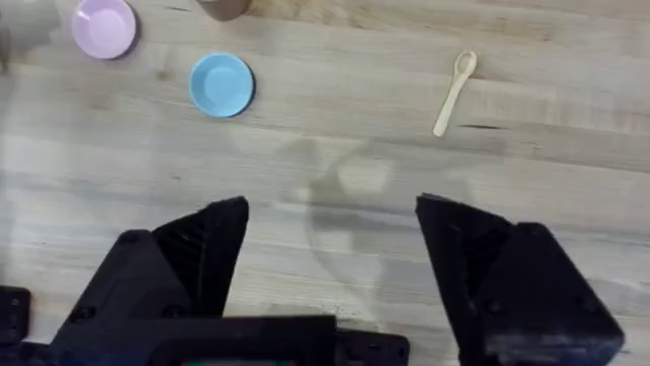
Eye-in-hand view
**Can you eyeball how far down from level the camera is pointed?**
86 deg

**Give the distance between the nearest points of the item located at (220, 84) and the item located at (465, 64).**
226 mm

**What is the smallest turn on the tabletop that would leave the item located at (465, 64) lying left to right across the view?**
65 deg

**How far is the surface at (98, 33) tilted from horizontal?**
2 deg

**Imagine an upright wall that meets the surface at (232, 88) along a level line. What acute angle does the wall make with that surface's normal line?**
6 deg

